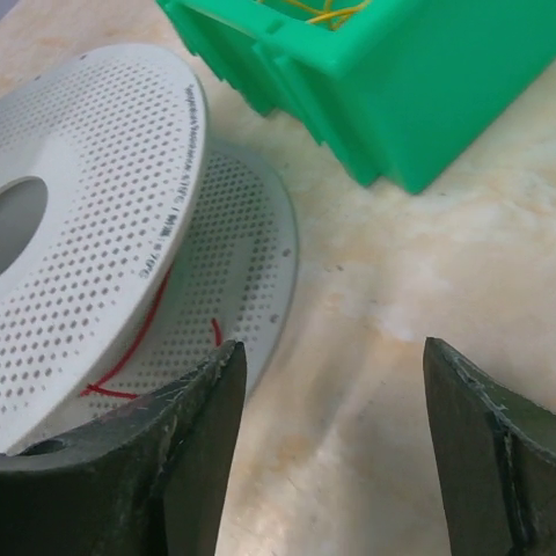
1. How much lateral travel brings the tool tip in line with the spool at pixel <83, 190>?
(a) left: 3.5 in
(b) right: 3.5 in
(a)
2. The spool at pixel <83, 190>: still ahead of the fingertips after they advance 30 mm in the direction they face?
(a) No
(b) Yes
(b)
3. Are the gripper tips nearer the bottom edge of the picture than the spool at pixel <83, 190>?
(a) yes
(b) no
(a)
